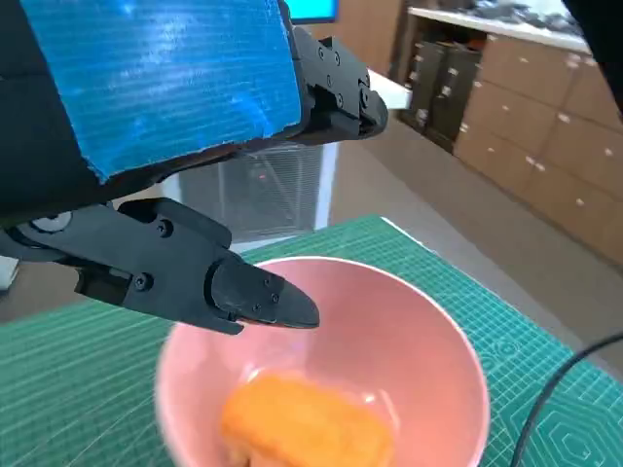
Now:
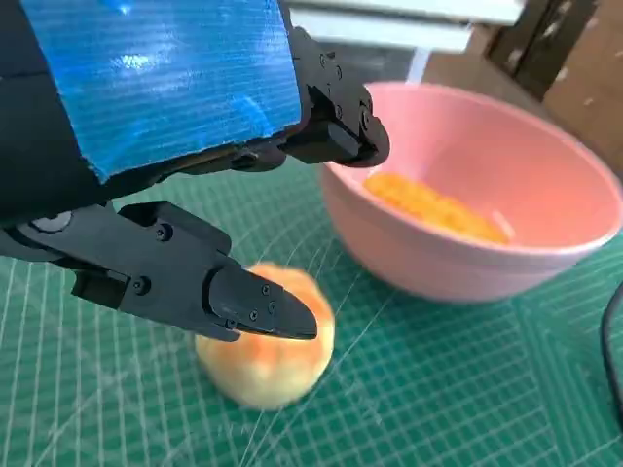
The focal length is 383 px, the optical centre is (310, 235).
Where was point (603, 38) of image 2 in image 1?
[488, 97]
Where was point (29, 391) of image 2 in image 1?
out of view
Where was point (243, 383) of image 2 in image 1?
out of view
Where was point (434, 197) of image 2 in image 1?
[311, 388]
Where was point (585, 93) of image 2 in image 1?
[486, 143]
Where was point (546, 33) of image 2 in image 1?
[443, 95]
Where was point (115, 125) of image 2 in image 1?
on the gripper
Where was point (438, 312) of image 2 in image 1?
out of view
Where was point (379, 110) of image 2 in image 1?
hidden
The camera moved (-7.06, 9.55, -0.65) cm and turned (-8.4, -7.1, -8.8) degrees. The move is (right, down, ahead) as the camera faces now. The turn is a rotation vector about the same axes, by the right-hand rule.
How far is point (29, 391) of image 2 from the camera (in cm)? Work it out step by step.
Match in image 1: out of view, so can't triangulate
Estimated depth ~ 19.1 cm
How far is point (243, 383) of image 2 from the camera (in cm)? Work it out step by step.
Match in image 1: out of view, so can't triangulate
Estimated depth ~ 18.2 cm
